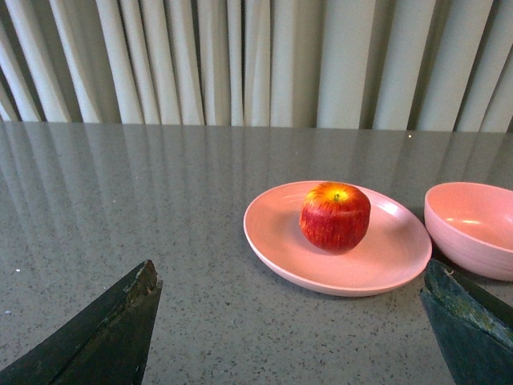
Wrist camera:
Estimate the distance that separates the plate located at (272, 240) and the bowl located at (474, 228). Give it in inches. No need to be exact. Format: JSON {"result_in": 9}
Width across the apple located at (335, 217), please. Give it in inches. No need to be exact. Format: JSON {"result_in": 3}
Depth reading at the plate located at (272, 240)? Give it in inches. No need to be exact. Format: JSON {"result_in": 14}
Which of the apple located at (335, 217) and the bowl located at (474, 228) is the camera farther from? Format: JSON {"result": "bowl"}
